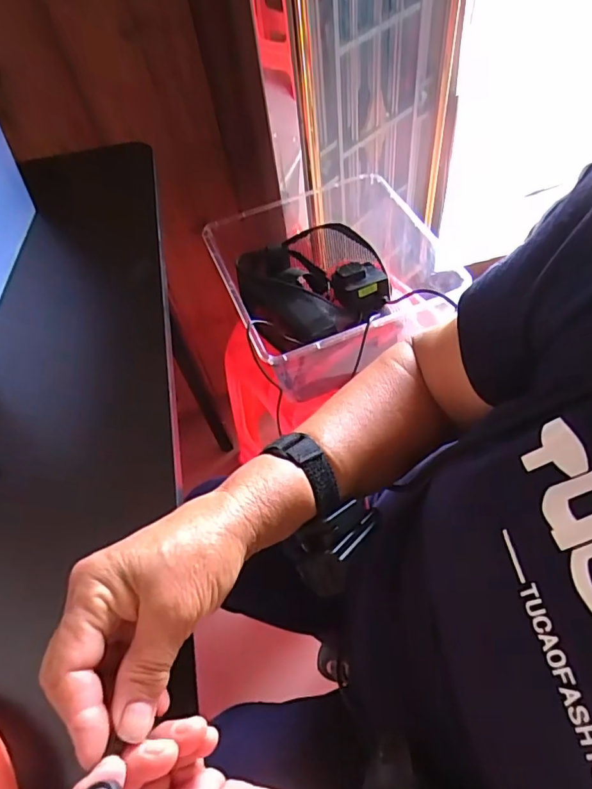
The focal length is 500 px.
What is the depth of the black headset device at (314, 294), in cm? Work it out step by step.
Edges: (246, 311), (381, 260)
True size ≈ 22.9 cm
Apparent size = √((381 - 246)² + (311 - 260)²) = 144 px
Depth = focal length × true size / apparent size = 500 × 22.9 / 144 = 79.5 cm
